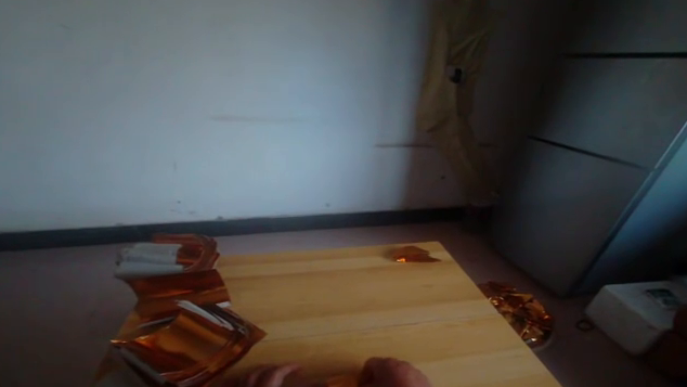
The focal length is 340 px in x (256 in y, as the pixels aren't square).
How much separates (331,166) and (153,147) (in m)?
0.779

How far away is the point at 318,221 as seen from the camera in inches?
76.90

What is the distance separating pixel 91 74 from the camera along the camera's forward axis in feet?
5.380

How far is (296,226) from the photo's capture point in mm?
1965

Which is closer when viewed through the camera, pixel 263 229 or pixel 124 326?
pixel 124 326

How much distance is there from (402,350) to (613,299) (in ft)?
3.516

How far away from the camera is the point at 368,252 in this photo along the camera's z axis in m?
0.725

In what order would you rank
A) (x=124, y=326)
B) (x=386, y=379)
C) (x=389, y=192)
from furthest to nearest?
(x=389, y=192), (x=124, y=326), (x=386, y=379)

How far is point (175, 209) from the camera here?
176.5 centimetres

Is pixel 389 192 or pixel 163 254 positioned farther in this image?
pixel 389 192

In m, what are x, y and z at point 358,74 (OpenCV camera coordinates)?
(0.074, -0.642, 1.578)

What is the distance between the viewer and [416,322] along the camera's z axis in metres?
0.518

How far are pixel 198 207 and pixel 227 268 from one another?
1.222 m

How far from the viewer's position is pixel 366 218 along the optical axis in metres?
1.977

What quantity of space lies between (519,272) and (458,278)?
0.985 metres

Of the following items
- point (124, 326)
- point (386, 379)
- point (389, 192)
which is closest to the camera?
point (386, 379)

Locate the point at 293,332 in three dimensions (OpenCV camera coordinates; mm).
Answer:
(-80, 286, 501)

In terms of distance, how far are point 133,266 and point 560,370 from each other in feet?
4.663

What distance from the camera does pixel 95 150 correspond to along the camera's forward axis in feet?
5.527

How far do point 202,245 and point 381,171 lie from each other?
123.1 centimetres

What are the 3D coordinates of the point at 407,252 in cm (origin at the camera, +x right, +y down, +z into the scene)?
(14.0, 16.9, 72.4)

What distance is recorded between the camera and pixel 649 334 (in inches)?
34.77
